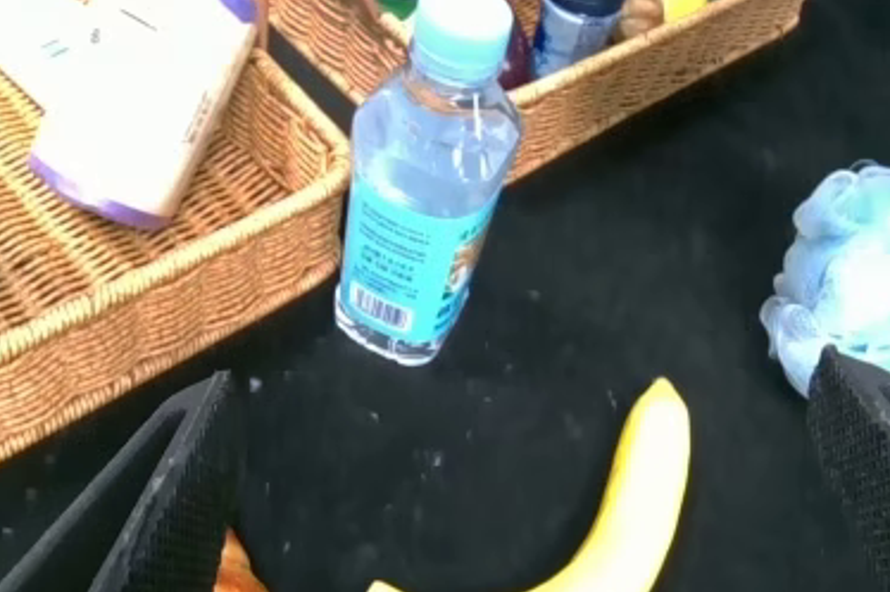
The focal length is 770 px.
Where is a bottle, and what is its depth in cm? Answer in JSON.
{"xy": [439, 120], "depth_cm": 27.5}
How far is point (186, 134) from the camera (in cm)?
34.5
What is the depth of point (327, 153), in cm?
35.5
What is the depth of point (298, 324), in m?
0.379
